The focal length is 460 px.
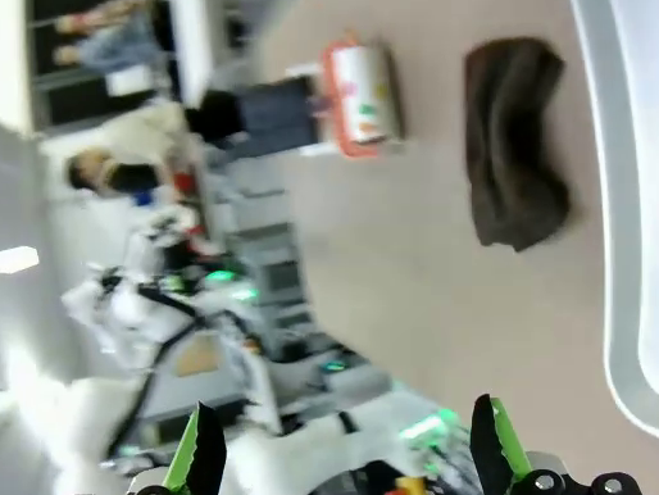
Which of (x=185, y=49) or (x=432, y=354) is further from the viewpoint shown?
(x=185, y=49)

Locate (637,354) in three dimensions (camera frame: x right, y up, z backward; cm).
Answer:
(21.2, -7.0, -26.6)

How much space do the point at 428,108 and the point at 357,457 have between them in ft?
2.030

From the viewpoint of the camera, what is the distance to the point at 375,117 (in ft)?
1.613

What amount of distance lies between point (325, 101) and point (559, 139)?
28.0 centimetres

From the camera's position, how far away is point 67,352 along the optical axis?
4295 mm

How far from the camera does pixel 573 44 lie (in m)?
0.278

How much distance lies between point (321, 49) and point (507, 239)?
1.505 feet

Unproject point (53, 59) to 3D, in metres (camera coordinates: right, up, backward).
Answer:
(-2.941, 2.055, -4.134)

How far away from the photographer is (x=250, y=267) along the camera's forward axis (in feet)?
7.414

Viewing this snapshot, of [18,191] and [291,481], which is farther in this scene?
[18,191]

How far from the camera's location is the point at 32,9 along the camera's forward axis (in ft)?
12.641

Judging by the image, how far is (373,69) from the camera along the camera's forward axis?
0.488m

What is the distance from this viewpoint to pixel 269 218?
2704 mm

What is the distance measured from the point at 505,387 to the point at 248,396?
2.539 m

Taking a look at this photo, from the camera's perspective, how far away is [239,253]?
2.360m

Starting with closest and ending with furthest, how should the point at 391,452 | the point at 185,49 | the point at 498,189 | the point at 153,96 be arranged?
the point at 498,189
the point at 391,452
the point at 185,49
the point at 153,96

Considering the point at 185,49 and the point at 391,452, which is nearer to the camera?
the point at 391,452

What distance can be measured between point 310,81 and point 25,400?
3.469m

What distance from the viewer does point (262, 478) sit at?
0.725 m

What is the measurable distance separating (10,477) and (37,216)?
3.075 m

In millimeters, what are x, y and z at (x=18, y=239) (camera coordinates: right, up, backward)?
(-2935, 119, -3752)

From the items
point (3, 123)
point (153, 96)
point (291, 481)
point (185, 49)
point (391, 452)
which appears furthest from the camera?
point (153, 96)
